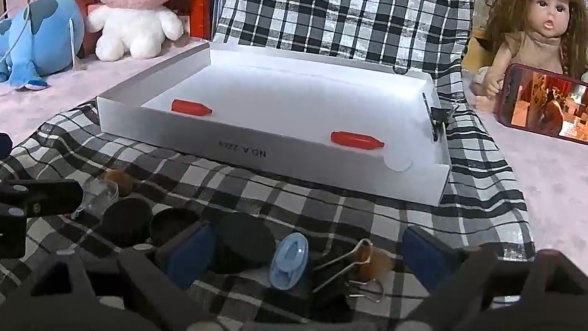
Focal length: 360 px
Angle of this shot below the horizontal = 32°
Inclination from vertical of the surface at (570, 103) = 12°
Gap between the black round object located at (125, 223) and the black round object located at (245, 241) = 44 millimeters
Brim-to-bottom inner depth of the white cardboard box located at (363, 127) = 30 millimeters
